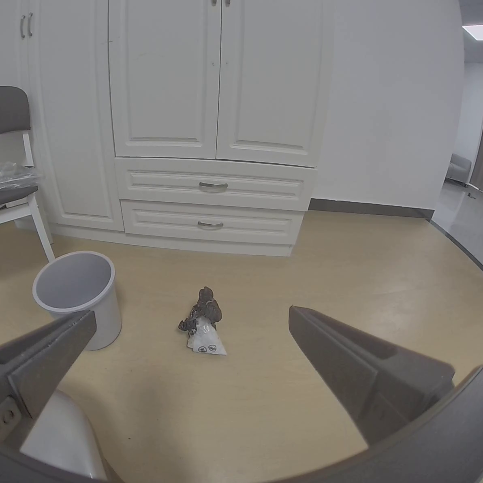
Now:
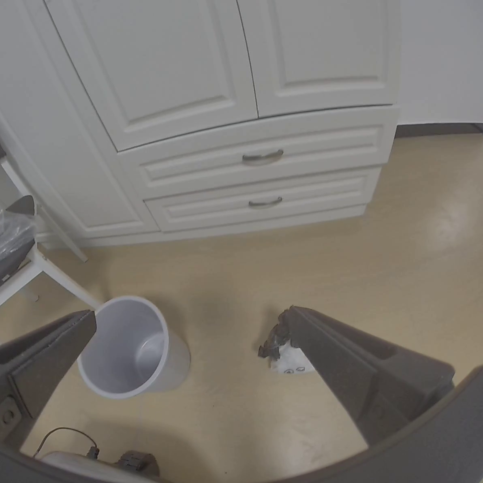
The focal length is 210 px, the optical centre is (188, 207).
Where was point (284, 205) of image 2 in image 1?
[224, 231]
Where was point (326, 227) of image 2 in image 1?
[257, 259]
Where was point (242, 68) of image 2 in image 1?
[211, 124]
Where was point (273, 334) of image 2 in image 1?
[193, 311]
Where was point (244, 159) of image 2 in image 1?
[200, 184]
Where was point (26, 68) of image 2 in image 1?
[76, 76]
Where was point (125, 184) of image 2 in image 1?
[111, 183]
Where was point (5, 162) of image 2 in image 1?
[26, 134]
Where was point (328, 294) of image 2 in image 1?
[247, 303]
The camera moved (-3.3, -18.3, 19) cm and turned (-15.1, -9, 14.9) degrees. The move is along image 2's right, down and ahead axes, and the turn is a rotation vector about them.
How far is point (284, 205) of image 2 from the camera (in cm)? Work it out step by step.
In image 1: (224, 231)
Lens distortion: too large to triangulate
Estimated depth: about 66.4 cm
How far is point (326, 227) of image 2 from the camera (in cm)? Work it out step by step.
In image 1: (257, 259)
Lens distortion: too large to triangulate
Estimated depth: about 69.8 cm
